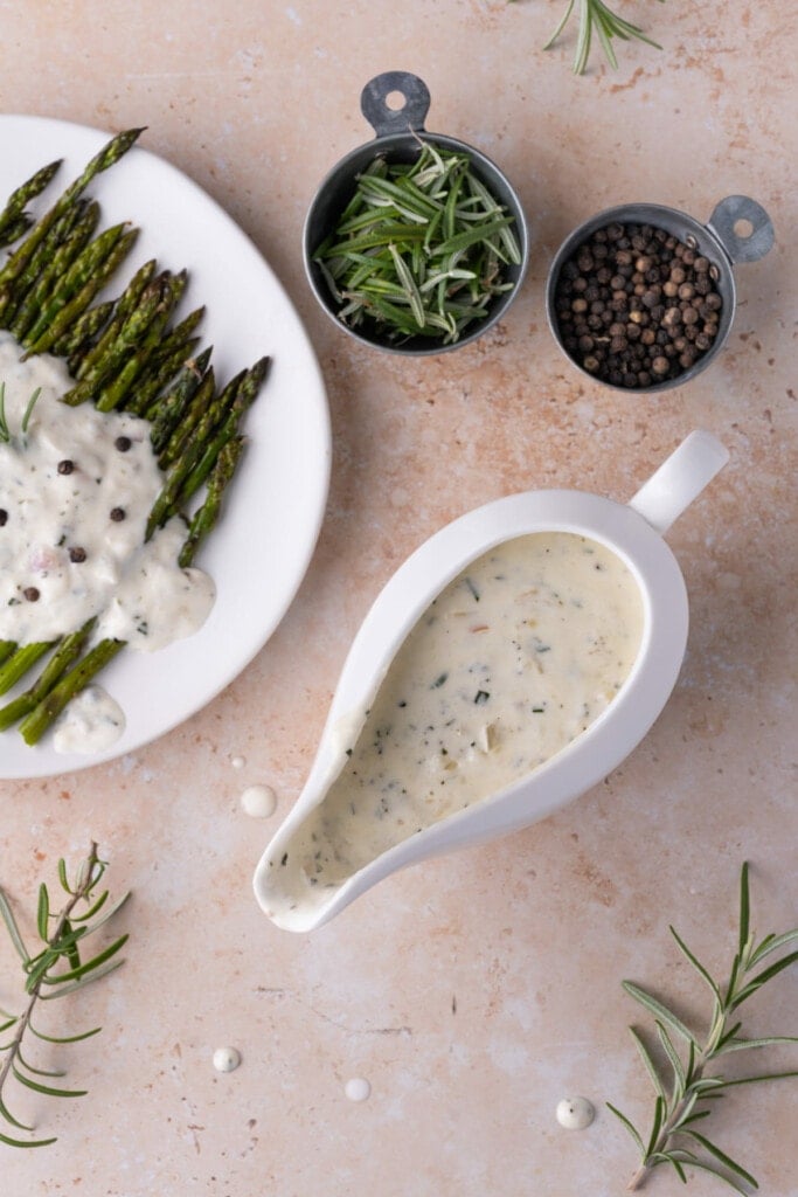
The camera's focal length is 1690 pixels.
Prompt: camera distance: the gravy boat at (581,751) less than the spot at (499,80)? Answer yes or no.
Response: Yes.

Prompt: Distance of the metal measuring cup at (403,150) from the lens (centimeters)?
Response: 57 cm.

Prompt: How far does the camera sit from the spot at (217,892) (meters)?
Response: 0.60 m.

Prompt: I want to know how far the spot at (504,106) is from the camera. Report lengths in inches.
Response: 23 in.

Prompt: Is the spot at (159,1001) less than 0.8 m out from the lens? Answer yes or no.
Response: Yes.

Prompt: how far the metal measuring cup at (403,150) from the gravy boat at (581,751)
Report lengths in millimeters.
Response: 215 mm.

